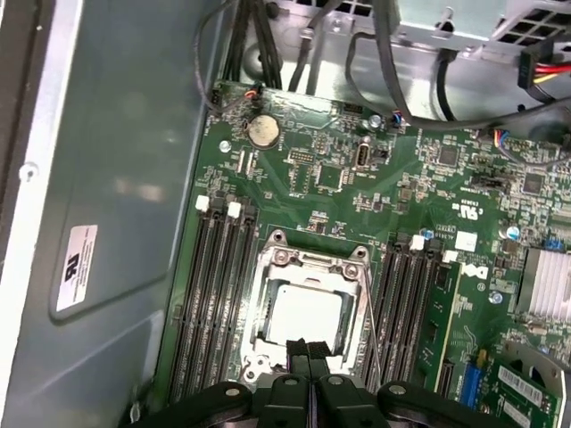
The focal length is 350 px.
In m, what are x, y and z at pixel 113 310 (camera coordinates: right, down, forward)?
(-0.080, 0.043, 0.163)

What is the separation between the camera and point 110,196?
14.1cm

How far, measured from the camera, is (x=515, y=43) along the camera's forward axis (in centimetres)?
23.4

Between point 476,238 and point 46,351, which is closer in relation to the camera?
point 46,351

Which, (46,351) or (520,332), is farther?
(520,332)

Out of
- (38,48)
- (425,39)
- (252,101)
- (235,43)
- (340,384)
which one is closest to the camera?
(38,48)

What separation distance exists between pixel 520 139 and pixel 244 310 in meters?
0.215

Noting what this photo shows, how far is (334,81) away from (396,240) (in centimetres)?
11.9

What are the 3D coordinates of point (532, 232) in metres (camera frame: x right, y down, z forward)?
(0.162, 0.009, 0.229)

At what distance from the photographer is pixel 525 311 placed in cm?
22.6

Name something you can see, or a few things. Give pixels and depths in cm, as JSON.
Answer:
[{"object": "cpu cover", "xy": [268, 308], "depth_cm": 23.2}]

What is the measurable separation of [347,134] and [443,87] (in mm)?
72

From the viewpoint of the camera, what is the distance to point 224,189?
9.28 inches

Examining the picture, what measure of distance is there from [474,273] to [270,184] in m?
0.147

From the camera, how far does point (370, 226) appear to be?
0.233 m

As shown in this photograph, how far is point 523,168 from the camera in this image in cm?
23.0

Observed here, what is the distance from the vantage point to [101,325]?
153 millimetres

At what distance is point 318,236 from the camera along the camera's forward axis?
9.20 inches
